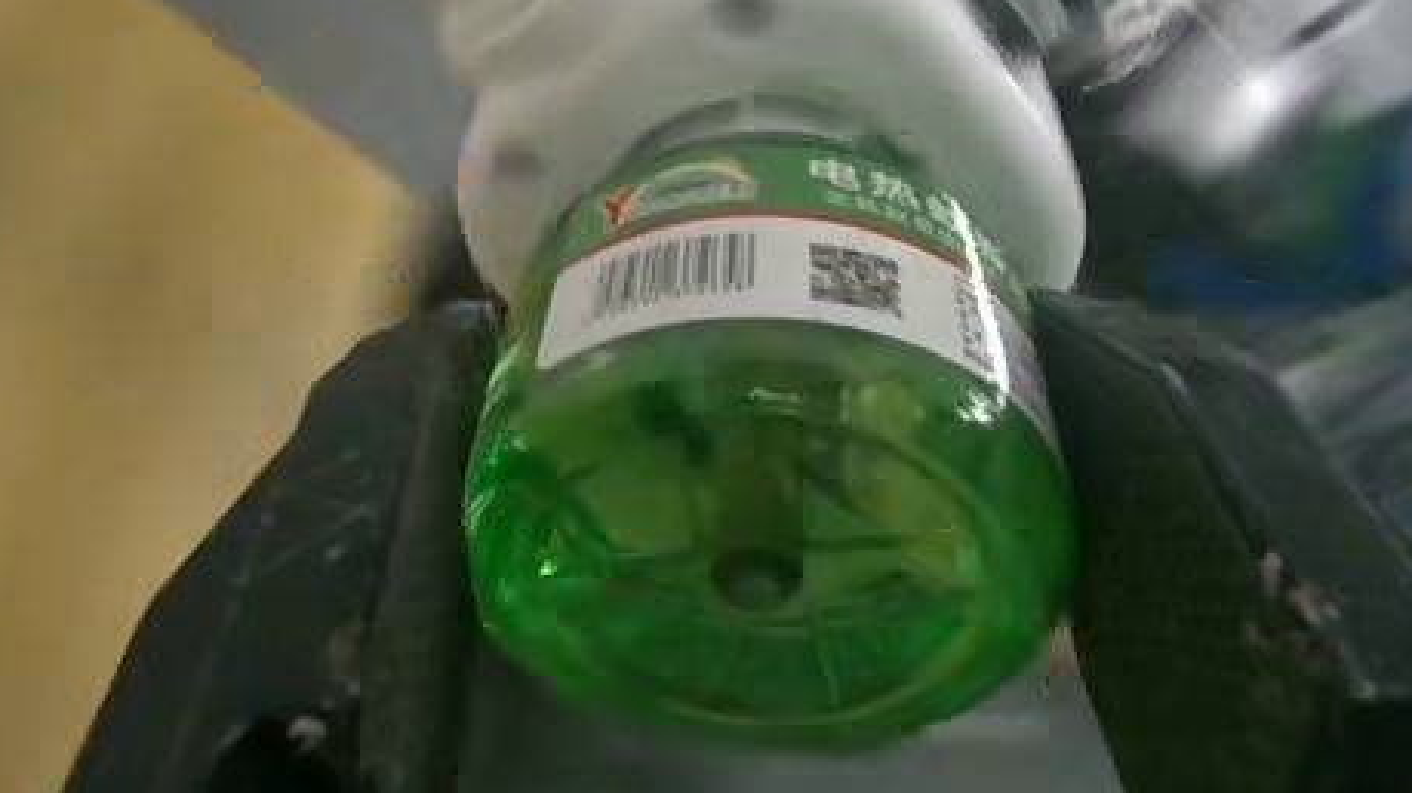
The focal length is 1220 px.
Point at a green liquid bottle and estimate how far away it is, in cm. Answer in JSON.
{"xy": [761, 496], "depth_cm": 7.5}
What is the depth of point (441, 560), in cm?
7.3
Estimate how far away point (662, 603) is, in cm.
8.1
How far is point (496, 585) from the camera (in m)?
0.079
